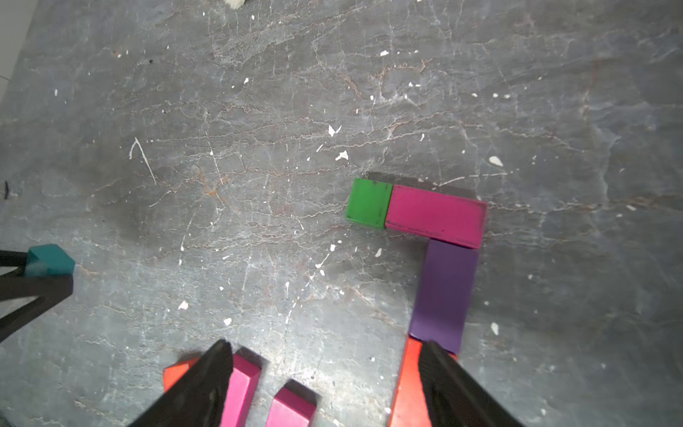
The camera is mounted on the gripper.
[INFO] the small green block at [371, 193] grip opening: 2.9 cm
[INFO] the teal block at [48, 261] → the small green block at [371, 193] length: 23.9 cm
[INFO] point-to-point distance the purple block at [449, 267]–the pink cube at [245, 375]: 16.6 cm
[INFO] the red block at [449, 218] width (real): 2.8 cm
[INFO] lens-to-small green block at [371, 193] distance: 17.5 cm
[INFO] the teal block at [48, 261] range from camera: 17.3 cm
[INFO] the pink cube at [245, 375] camera distance: 18.3 cm
[INFO] the purple block at [449, 267] range from camera: 15.3 cm
